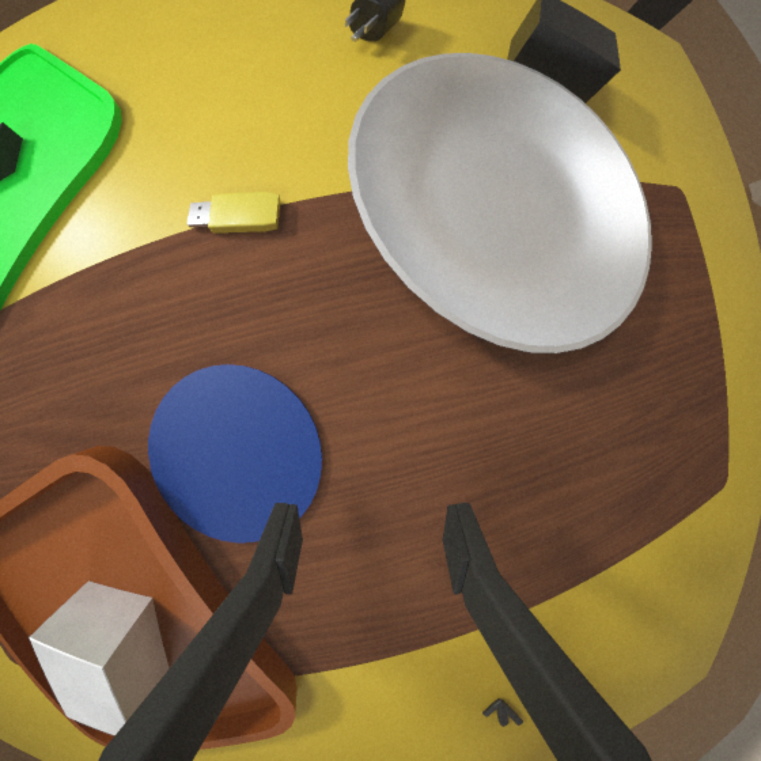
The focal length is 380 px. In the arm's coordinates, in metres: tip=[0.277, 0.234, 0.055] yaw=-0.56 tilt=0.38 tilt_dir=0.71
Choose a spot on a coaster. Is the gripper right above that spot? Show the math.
Coaster: pixel (233, 451)
Where the gripper would land: (357, 474)
Error right in the image ≈ -0.058 m
Error up in the image ≈ 0.012 m
Image right, in the arm's axes = (cos(yaw), sin(yaw)) = (cos(-0.56), sin(-0.56)) = (0.847, -0.531)
Image up, in the arm's axes = (-sin(yaw), cos(yaw)) = (0.531, 0.847)
Move = error right × image right + error up × image up = -0.058 × (0.847, -0.531) + 0.012 × (0.531, 0.847) = (-0.043, 0.041) m
Target = tip + move = (0.277, 0.234) + (-0.043, 0.041) = (0.234, 0.275) m
Length of the move = √((-0.043)² + 0.041²) = 0.059 m
Lined up (within 0.02 m)? 0.059 ≥ 0.02, so no
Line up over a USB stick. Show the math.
USB stick: pixel (237, 212)
Where the gripper would land: (357, 474)
Error right in the image ≈ -0.058 m
Error up in the image ≈ 0.123 m
Image right, in the arm's axes = (cos(yaw), sin(yaw)) = (cos(-0.56), sin(-0.56)) = (0.847, -0.531)
Image up, in the arm's axes = (-sin(yaw), cos(yaw)) = (0.531, 0.847)
Move = error right × image right + error up × image up = -0.058 × (0.847, -0.531) + 0.123 × (0.531, 0.847) = (0.016, 0.135) m
Target = tip + move = (0.277, 0.234) + (0.016, 0.135) = (0.293, 0.369) m
Length of the move = √(0.016² + 0.135²) = 0.136 m
Lined up already (within 0.02 m)? 0.136 ≥ 0.02, so no
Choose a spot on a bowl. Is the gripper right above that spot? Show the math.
Bowl: pixel (500, 201)
Where the gripper would land: (357, 474)
Error right in the image ≈ 0.075 m
Error up in the image ≈ 0.140 m
Image right, in the arm's axes = (cos(yaw), sin(yaw)) = (cos(-0.56), sin(-0.56)) = (0.847, -0.531)
Image up, in the arm's axes = (-sin(yaw), cos(yaw)) = (0.531, 0.847)
Move = error right × image right + error up × image up = 0.075 × (0.847, -0.531) + 0.140 × (0.531, 0.847) = (0.138, 0.079) m
Target = tip + move = (0.277, 0.234) + (0.138, 0.079) = (0.415, 0.313) m
Length of the move = √(0.138² + 0.079²) = 0.159 m
Lined up (within 0.02 m)? 0.159 ≥ 0.02, so no
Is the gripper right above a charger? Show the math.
Charger: pixel (375, 14)
Where the gripper would land: (357, 474)
Error right in the image ≈ 0.004 m
Error up in the image ≈ 0.259 m
Image right, in the arm's axes = (cos(yaw), sin(yaw)) = (cos(-0.56), sin(-0.56)) = (0.847, -0.531)
Image up, in the arm's axes = (-sin(yaw), cos(yaw)) = (0.531, 0.847)
Move = error right × image right + error up × image up = 0.004 × (0.847, -0.531) + 0.259 × (0.531, 0.847) = (0.141, 0.217) m
Target = tip + move = (0.277, 0.234) + (0.141, 0.217) = (0.418, 0.451) m
Length of the move = √(0.141² + 0.217²) = 0.259 m
Lined up (within 0.02 m)? 0.259 ≥ 0.02, so no
